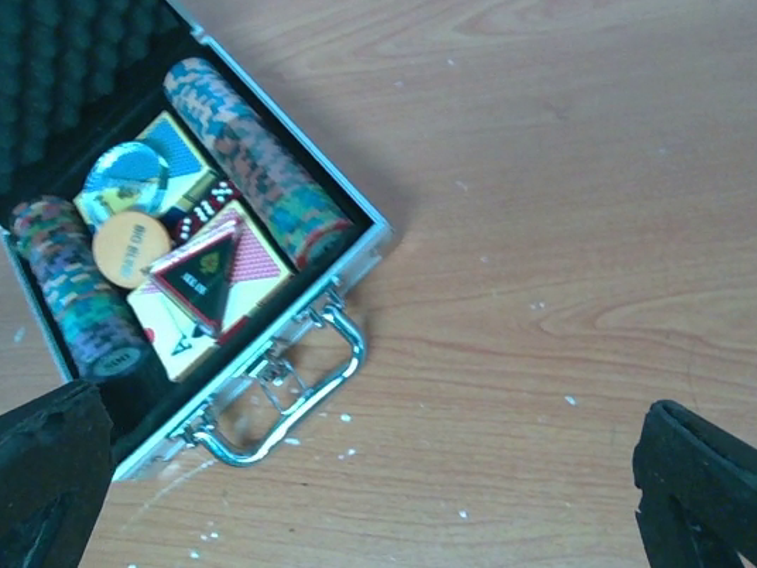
How close are the fingertips to the case handle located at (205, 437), distance-wise? I need it in m. A rough figure will do. Approx. 0.23 m
